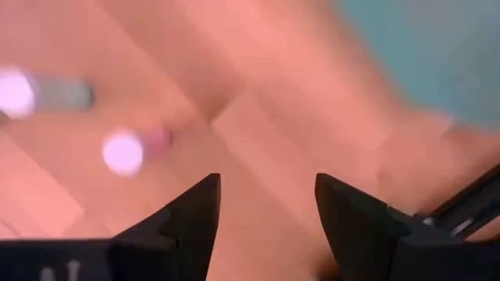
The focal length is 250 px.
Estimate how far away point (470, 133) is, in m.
0.199
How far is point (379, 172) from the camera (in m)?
0.207
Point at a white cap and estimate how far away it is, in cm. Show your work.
Location: (122, 147)
Opposite edges: (102, 153), (143, 153)
Span in pixels = 143 - 102 = 41 px
Real span ≈ 2.5 cm
Depth = focal length · real span / span in pixels = 250 · 2.5 / 41 = 15.2 cm
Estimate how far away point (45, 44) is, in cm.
20.2
